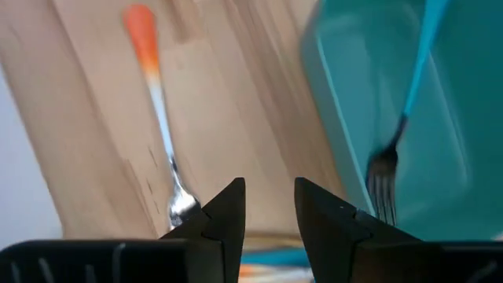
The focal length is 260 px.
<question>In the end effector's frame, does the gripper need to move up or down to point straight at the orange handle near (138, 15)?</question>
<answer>up</answer>
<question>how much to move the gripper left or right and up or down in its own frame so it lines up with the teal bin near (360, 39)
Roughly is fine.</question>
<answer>8 cm to the right, then 6 cm up</answer>
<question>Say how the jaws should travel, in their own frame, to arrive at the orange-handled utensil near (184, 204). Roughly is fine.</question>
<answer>6 cm to the left, then 5 cm down, then 6 cm forward</answer>
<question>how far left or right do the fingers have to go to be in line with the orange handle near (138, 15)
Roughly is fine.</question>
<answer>9 cm to the left</answer>
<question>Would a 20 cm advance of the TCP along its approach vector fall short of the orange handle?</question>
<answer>no</answer>
